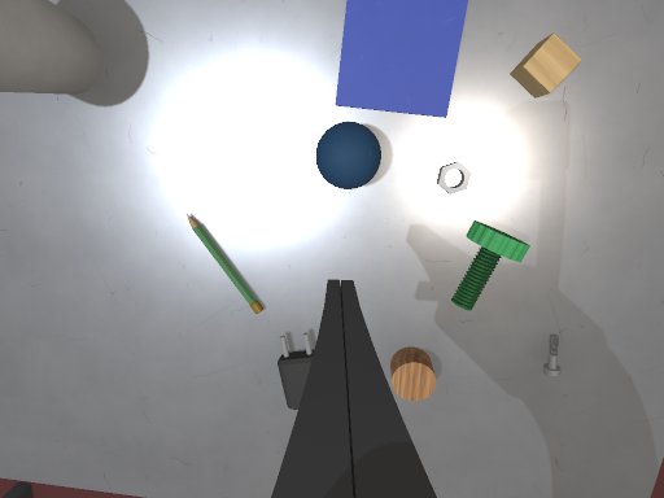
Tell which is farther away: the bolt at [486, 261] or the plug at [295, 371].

Of the bolt at [486, 261] and the plug at [295, 371], the one farther from the camera is the plug.

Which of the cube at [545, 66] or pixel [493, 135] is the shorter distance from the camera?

Checking the cube at [545, 66] against pixel [493, 135], the one with less depth is the cube at [545, 66].

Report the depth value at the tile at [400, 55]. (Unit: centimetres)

The camera sees the tile at [400, 55] at a depth of 24.3 cm.

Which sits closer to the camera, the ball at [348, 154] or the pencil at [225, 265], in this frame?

Checking the ball at [348, 154] against the pencil at [225, 265], the one with less depth is the ball.

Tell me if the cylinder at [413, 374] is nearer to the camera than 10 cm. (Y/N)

N

